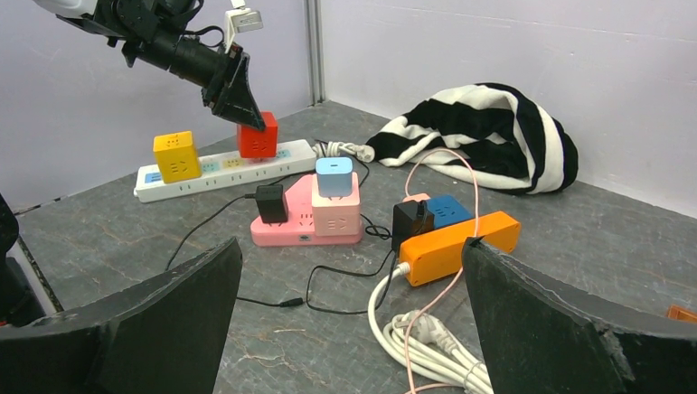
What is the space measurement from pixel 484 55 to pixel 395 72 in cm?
21.4

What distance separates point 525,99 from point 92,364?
0.65 metres

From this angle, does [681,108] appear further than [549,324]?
Yes

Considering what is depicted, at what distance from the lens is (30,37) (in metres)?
0.62

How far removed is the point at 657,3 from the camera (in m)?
0.54

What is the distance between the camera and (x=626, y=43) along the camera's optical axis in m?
0.58

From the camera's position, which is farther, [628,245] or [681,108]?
[681,108]

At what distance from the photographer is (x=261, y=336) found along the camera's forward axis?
0.42m

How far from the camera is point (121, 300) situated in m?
0.09

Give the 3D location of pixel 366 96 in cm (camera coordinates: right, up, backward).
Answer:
(4.5, 25.0, -97.2)

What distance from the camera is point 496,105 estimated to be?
0.61 metres

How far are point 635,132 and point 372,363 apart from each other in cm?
55.6

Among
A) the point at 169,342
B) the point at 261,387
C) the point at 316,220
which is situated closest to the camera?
the point at 169,342

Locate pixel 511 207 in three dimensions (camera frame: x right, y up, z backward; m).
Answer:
(0.255, -0.016, -0.606)

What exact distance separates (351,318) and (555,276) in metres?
0.26

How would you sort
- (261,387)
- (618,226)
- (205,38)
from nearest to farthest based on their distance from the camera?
(261,387), (618,226), (205,38)

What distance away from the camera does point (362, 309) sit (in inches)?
17.47

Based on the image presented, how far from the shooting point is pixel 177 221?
0.59 m

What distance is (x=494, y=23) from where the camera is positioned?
0.70m

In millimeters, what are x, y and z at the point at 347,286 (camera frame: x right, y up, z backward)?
(-1, -109, -474)

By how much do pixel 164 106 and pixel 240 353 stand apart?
0.60 metres

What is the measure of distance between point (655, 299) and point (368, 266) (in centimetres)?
34.0
